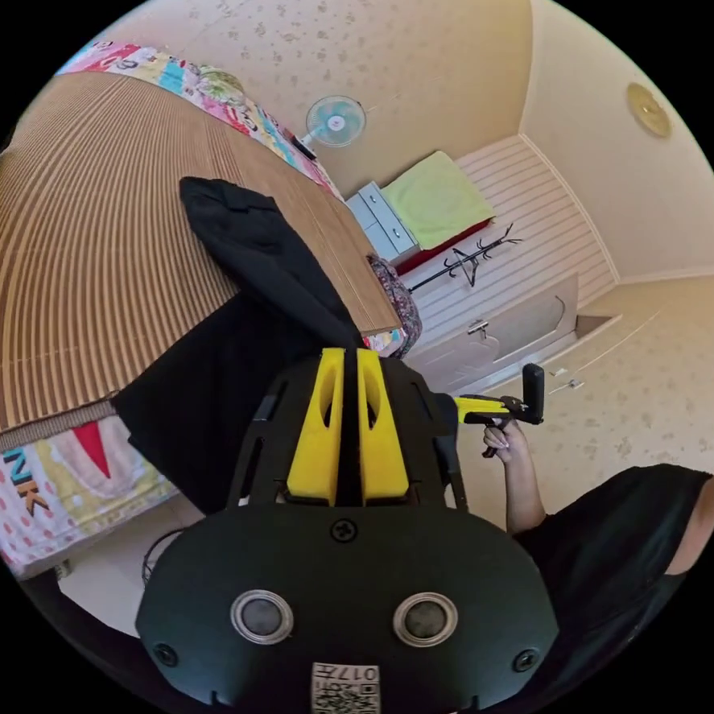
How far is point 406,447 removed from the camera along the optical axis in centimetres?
7.4

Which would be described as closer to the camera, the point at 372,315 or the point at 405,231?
the point at 372,315

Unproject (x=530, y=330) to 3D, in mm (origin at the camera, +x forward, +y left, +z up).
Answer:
(2085, -1921, 290)

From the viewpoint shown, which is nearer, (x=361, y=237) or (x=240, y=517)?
(x=240, y=517)

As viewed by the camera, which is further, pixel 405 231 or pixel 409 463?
pixel 405 231

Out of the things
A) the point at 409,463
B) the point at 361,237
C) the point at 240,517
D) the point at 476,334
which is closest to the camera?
the point at 240,517

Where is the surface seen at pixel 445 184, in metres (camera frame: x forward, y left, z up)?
(1.957, -0.980, 1.883)

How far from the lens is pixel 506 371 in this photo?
2431mm

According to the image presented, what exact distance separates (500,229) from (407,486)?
3.054 meters

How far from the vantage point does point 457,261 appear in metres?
2.248

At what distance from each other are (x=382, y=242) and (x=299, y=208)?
172.0cm

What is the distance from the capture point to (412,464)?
6.8cm

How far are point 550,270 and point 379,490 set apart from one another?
3247 millimetres

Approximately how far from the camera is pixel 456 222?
201.7 centimetres

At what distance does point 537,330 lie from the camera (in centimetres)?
209.3

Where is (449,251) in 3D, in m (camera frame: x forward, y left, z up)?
(2.280, -1.047, 1.184)

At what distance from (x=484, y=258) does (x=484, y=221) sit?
423 millimetres

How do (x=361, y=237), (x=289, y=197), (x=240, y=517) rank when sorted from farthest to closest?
(x=361, y=237) > (x=289, y=197) > (x=240, y=517)

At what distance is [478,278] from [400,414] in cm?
282.5

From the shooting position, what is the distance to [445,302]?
98.92 inches

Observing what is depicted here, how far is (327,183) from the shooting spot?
1123 millimetres

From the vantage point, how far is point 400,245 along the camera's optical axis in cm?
207.3
